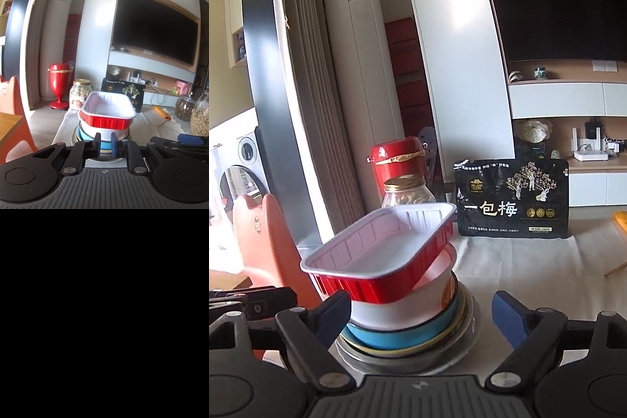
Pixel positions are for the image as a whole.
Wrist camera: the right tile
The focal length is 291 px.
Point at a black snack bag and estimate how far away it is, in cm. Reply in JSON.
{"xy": [513, 205], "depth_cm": 57.8}
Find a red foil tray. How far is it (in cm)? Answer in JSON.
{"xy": [379, 252], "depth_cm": 35.1}
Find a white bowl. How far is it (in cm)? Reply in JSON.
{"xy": [410, 298], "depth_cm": 25.9}
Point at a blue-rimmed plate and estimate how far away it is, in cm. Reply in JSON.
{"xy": [402, 337], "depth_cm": 27.2}
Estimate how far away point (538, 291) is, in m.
0.424
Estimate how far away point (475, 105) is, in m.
1.570
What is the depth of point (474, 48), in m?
1.424
